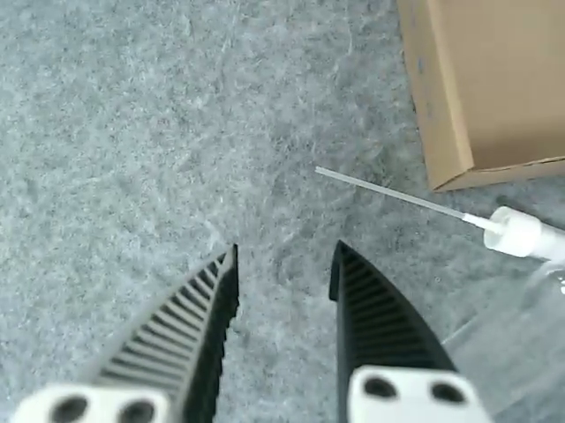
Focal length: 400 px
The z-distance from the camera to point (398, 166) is 221 millimetres.
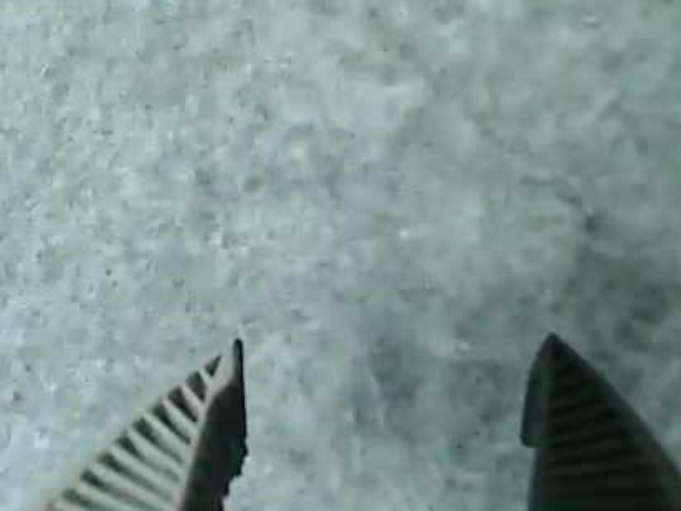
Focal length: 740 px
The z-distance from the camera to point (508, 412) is 141 millimetres.
